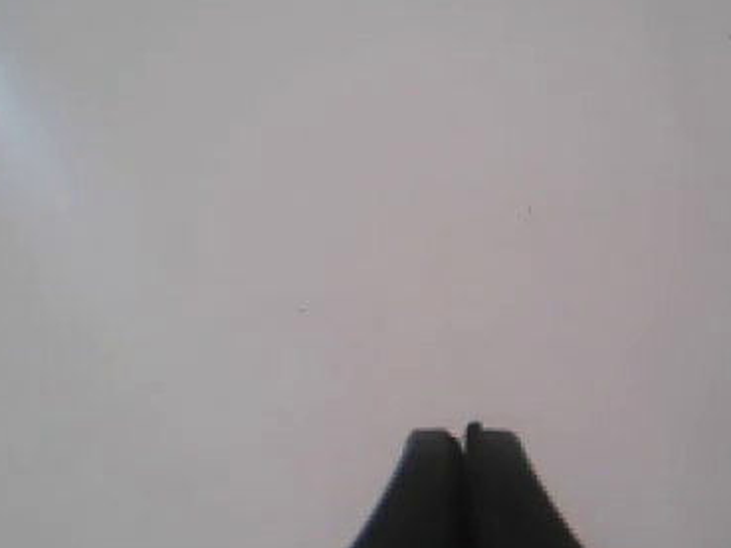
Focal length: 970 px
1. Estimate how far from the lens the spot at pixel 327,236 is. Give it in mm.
I'd say 360 millimetres.
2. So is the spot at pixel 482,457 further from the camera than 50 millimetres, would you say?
Yes.
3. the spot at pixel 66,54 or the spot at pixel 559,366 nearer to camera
That would be the spot at pixel 559,366.
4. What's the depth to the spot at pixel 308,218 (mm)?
The depth is 370 millimetres.
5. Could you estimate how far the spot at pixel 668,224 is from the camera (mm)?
Close to 318 millimetres.
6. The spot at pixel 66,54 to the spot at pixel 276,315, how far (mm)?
That's roughly 249 millimetres.
